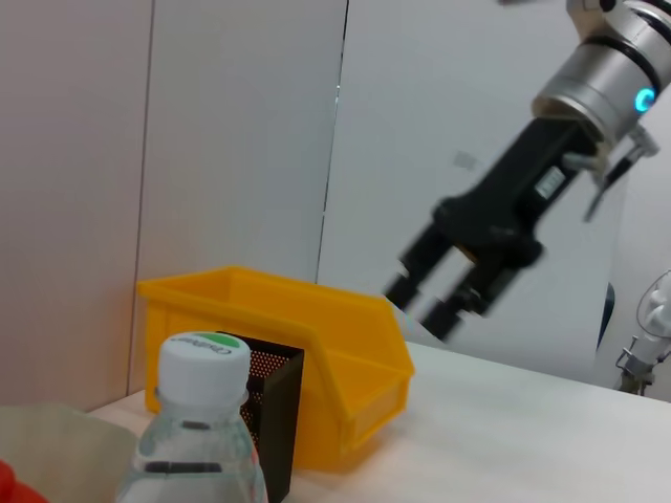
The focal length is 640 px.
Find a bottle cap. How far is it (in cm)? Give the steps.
Pixel: (203, 366)
Endpoints: (158, 369), (249, 369)
Apparent size = 249 − 158 = 91 px
Physical size ≈ 3.1 cm
Depth = focal length × physical size ÷ apparent size = 640 × 3.1 ÷ 91 = 21.8 cm
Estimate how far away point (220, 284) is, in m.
0.652
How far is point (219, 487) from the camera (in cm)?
21.7
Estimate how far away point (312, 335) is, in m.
0.477
